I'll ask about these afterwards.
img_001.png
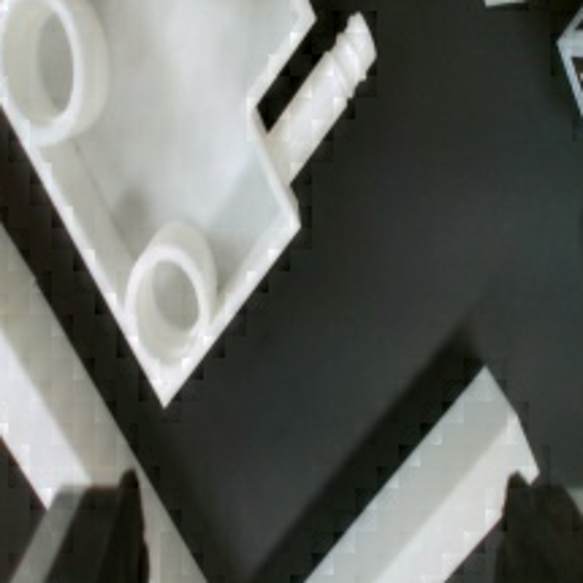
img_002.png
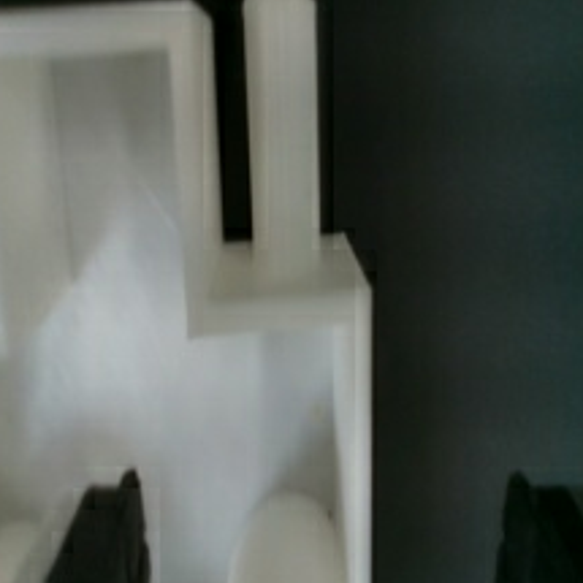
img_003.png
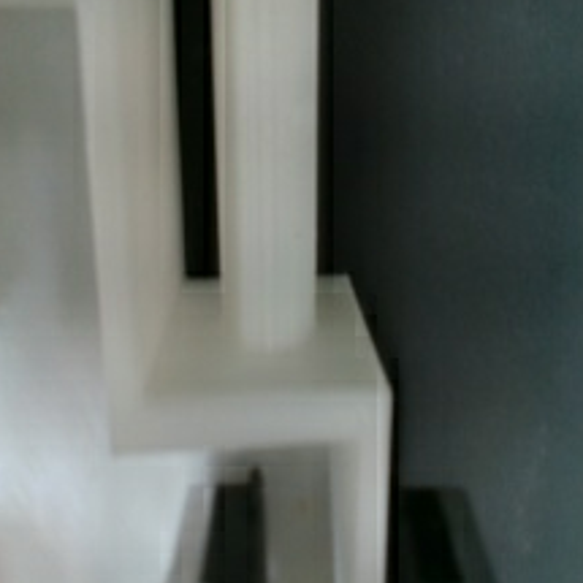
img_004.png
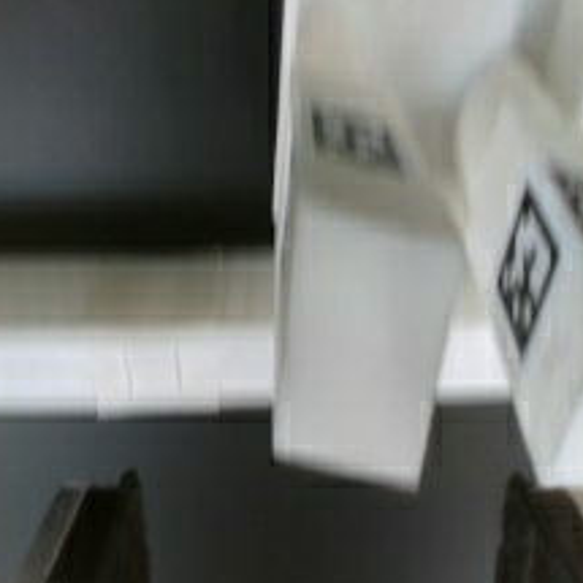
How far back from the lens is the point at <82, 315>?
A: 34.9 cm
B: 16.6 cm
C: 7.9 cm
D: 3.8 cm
B: 16.6 cm
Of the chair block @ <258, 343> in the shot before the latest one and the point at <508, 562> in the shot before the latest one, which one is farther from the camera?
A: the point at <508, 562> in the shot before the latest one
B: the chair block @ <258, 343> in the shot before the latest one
A: the point at <508, 562> in the shot before the latest one
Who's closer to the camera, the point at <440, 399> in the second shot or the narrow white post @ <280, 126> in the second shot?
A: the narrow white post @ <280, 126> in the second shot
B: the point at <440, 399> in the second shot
A: the narrow white post @ <280, 126> in the second shot
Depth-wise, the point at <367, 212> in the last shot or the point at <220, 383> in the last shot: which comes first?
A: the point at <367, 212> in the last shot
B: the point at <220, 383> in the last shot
A: the point at <367, 212> in the last shot
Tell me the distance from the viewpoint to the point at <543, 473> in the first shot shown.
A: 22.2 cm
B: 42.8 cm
A: 22.2 cm
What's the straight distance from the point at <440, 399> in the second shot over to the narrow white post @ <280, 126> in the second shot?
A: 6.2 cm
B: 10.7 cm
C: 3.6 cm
A: 6.2 cm
